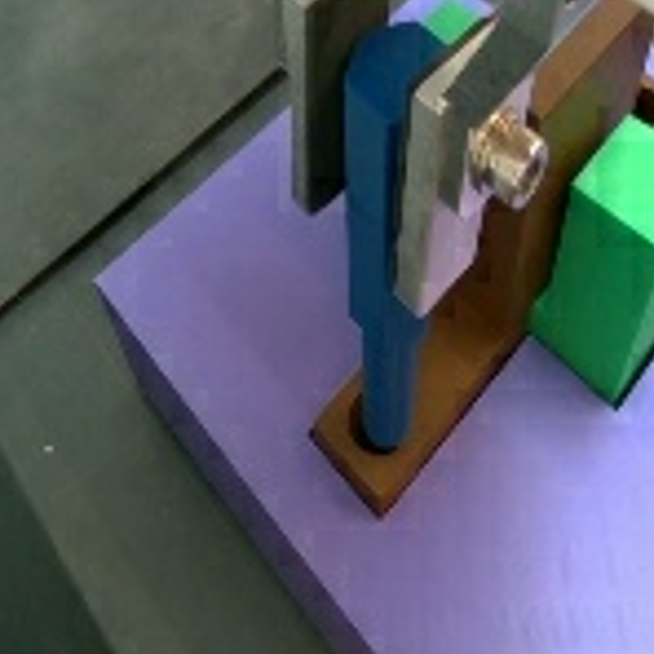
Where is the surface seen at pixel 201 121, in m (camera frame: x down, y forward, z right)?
(-0.082, 0.374, -0.067)

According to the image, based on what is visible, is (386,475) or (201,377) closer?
(386,475)

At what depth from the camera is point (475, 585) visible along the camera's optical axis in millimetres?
201

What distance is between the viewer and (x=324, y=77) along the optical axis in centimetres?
13.7

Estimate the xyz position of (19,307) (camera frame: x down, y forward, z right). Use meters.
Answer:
(-0.007, 0.338, -0.149)

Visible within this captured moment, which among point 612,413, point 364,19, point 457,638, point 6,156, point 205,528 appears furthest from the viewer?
point 6,156

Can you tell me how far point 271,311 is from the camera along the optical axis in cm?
25.4

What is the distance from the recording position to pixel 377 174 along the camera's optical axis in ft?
0.443

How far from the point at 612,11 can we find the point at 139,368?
19.6 centimetres

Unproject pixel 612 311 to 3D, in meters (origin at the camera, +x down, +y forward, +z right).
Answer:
(-0.003, 0.205, 0.085)

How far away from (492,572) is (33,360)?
0.225m

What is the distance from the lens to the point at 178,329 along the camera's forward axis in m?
0.254

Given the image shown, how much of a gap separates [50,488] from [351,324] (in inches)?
5.56

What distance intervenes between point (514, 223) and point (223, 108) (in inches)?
8.77

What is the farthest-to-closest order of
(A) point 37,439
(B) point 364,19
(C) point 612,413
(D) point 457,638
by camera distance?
(A) point 37,439 > (C) point 612,413 > (D) point 457,638 > (B) point 364,19

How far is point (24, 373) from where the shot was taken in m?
0.319

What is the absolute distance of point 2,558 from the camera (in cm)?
23.6

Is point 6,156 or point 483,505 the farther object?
point 6,156

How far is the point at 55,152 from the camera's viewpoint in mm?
341

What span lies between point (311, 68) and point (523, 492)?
127 mm

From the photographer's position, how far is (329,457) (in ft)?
0.729

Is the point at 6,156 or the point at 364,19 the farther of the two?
the point at 6,156
